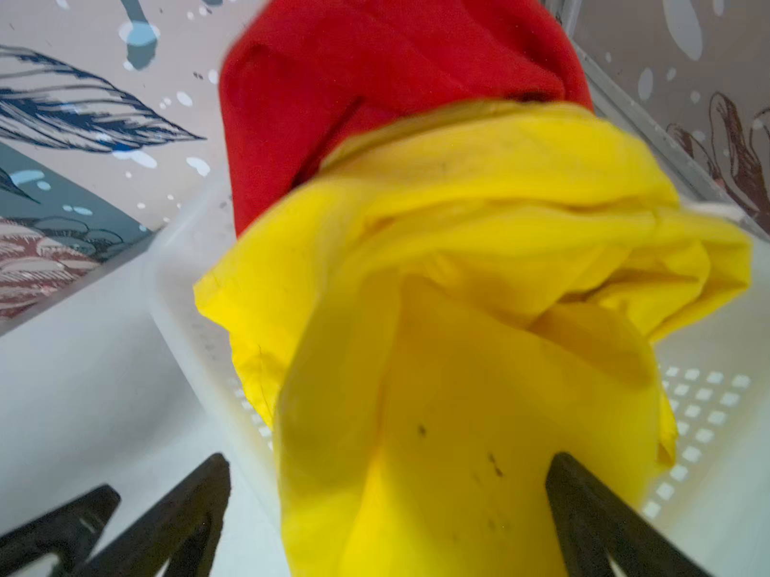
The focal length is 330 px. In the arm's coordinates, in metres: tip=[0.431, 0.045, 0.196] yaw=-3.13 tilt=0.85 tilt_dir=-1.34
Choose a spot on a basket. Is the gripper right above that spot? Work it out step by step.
Basket: at (743, 367)
Going straight down, the gripper lands at: (443, 432)
Gap right in the image ≈ 0.153 m
Gap up in the image ≈ 0.032 m
Image right, in the arm's axes = (cos(yaw), sin(yaw)) = (cos(-3.13), sin(-3.13)) = (-1.000, -0.012)
Image up, in the arm's axes = (-sin(yaw), cos(yaw)) = (0.012, -1.000)
Move = gap right × image right + gap up × image up = 0.153 × (-1.000, -0.012) + 0.032 × (0.012, -1.000) = (-0.153, -0.034) m
Target = tip + move = (0.431, 0.045) + (-0.153, -0.034) = (0.278, 0.011) m
Distance to move = √((-0.153)² + (-0.034)²) = 0.157 m
Lined up (within 0.02 m)? 0.157 ≥ 0.02, so no
